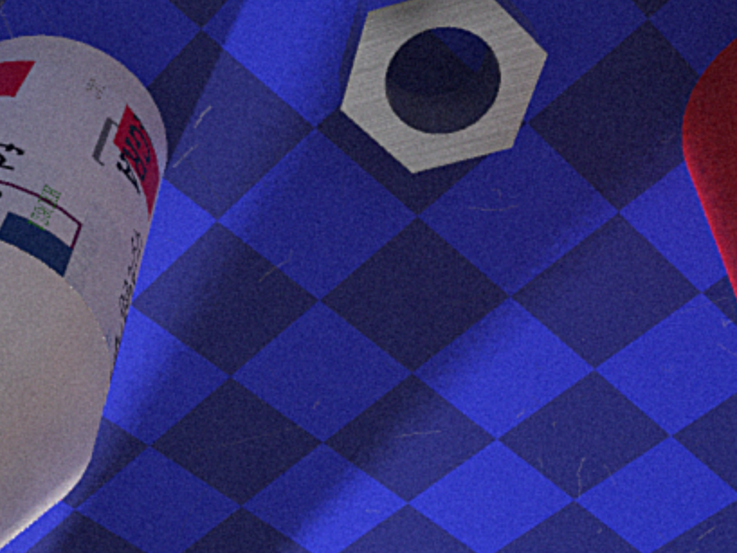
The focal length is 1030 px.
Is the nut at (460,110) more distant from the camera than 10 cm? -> Yes
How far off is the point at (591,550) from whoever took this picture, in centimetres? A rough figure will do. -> 33 cm from the camera.
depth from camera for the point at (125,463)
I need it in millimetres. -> The camera is 301 mm from the point at (125,463).
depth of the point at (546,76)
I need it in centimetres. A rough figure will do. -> Approximately 24 cm.
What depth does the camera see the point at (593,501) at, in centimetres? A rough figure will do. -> The camera is 32 cm from the point at (593,501).
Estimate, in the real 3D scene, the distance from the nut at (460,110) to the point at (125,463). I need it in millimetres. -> Around 147 mm.
